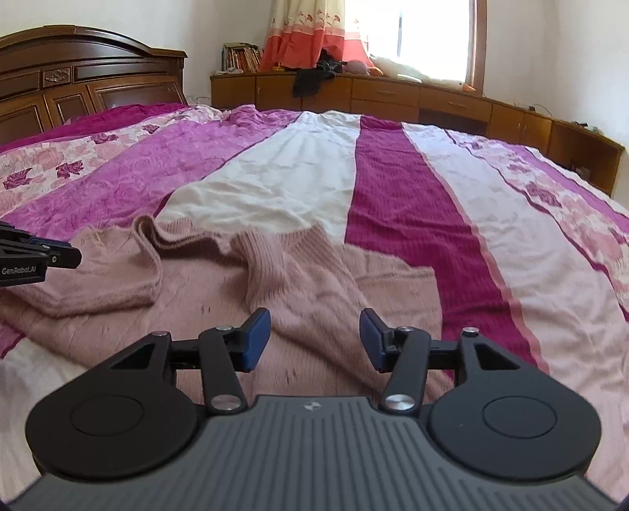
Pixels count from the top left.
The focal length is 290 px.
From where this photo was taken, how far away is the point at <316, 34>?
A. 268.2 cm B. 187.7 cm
B. 187.7 cm
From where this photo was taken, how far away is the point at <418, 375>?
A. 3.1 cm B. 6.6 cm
B. 6.6 cm
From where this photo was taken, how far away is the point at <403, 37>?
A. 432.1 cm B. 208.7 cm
B. 208.7 cm
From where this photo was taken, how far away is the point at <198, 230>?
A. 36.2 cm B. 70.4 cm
A. 36.2 cm
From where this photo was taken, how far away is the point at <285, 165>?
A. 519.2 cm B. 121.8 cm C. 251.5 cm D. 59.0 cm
D. 59.0 cm
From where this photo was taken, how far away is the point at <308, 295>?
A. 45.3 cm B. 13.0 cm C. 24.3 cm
C. 24.3 cm
